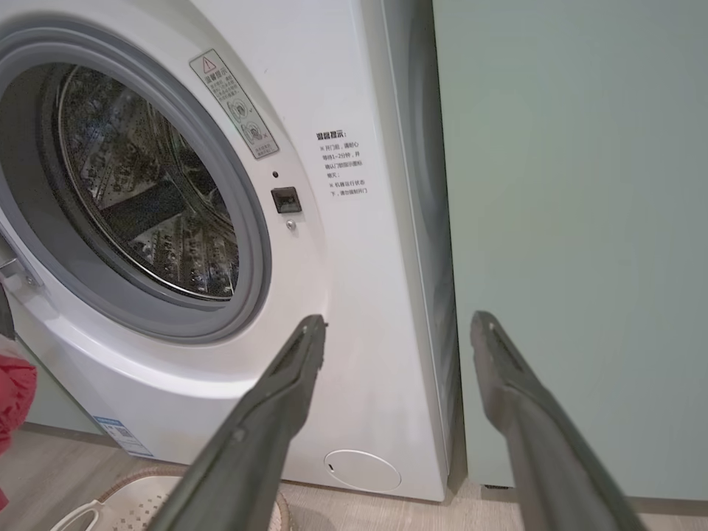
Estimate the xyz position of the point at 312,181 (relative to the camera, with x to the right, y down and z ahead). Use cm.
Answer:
(-3.1, -6.3, 28.0)

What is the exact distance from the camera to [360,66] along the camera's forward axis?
22.7 cm

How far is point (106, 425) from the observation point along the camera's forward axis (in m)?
0.66

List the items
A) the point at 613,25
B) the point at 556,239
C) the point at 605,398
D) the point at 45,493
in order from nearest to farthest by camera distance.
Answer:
the point at 613,25 → the point at 556,239 → the point at 605,398 → the point at 45,493

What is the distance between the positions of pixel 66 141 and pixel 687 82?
0.62 m

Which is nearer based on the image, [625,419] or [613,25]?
[613,25]

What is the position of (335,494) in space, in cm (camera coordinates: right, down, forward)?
(-3.0, 36.8, 57.7)

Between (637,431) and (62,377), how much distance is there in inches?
31.38

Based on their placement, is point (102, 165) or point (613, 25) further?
point (102, 165)

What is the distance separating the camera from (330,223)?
29.6cm

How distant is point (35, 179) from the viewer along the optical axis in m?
0.45

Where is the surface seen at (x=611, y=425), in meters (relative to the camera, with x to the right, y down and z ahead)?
(0.264, 0.166, 0.338)

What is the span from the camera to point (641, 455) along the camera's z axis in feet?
1.15

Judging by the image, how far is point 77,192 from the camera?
502 mm

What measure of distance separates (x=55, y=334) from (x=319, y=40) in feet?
1.78

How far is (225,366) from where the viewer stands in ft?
1.61

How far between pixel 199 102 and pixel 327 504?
1.904 ft

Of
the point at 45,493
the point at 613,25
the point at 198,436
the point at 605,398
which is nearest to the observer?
the point at 613,25

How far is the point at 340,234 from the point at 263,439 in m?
0.24

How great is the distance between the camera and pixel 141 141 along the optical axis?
664 mm

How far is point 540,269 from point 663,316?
4.29 inches

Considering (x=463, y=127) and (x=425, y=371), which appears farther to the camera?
(x=425, y=371)

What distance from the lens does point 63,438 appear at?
86.2 centimetres
